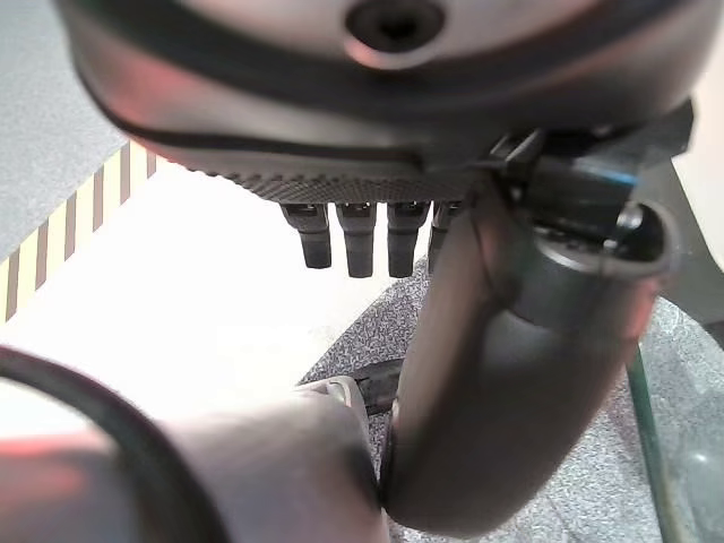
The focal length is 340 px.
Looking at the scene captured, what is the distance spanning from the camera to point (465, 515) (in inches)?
2.90

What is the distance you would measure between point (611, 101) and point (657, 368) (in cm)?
67.4

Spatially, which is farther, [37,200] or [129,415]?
[37,200]

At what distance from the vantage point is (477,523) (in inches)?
2.95

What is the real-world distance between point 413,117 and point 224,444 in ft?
0.216

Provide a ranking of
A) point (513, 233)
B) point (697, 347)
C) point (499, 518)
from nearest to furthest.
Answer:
point (513, 233)
point (499, 518)
point (697, 347)

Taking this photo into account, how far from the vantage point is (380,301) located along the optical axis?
54.4 centimetres

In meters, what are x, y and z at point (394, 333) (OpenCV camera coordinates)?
(0.023, 0.073, 0.531)

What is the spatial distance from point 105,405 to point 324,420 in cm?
4.5

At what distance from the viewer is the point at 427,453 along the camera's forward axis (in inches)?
2.60

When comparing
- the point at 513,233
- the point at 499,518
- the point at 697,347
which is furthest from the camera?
the point at 697,347

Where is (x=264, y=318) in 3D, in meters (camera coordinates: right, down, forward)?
(-0.181, 0.051, 0.538)

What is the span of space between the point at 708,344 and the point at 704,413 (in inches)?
4.28

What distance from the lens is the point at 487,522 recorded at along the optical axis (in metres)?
0.074

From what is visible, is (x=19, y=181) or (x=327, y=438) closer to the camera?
(x=327, y=438)

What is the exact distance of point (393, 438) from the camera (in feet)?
0.245

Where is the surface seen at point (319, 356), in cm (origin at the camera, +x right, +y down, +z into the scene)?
(-9.2, 10.9, 53.0)

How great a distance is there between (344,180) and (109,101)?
4.0cm

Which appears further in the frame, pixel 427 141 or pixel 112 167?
pixel 112 167

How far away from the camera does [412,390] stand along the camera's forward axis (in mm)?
66

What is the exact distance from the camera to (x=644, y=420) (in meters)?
0.533

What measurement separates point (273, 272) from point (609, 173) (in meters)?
0.544

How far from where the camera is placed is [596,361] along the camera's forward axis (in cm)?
5.2
